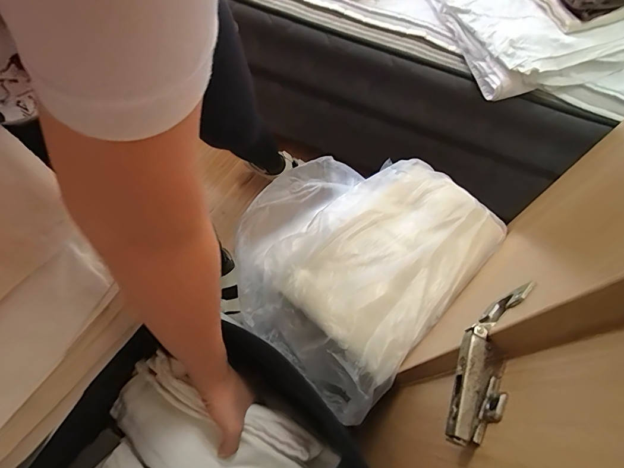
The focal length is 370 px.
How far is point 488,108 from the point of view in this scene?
0.84m

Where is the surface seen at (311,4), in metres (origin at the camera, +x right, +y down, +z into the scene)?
(-0.002, -0.533, 0.858)

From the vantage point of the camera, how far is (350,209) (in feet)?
1.89

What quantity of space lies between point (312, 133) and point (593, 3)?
67.8 centimetres

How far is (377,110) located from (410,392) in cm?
74.4

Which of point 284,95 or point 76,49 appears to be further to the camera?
point 284,95

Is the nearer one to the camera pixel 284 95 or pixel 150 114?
pixel 150 114

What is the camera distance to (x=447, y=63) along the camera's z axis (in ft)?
2.68

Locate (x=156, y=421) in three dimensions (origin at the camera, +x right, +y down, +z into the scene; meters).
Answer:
(-0.183, 0.221, 0.435)

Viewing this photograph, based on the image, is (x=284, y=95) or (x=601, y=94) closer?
(x=601, y=94)

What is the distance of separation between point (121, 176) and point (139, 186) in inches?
0.42

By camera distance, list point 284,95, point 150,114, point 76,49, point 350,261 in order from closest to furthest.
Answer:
point 76,49
point 150,114
point 350,261
point 284,95

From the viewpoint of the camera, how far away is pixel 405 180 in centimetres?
60.1

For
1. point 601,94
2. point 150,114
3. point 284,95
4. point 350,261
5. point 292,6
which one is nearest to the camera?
point 150,114

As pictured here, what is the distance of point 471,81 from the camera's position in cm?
80.6

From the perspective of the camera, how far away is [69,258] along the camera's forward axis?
0.32 meters

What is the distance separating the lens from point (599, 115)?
0.76 metres

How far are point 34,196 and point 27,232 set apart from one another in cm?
2.6

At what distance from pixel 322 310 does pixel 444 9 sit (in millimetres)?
722

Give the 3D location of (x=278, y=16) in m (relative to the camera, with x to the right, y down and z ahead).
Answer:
(-0.081, -0.523, 0.889)

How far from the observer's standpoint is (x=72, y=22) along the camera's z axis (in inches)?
5.20

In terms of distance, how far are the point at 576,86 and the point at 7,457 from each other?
40.24 inches

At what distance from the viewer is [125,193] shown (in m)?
0.22
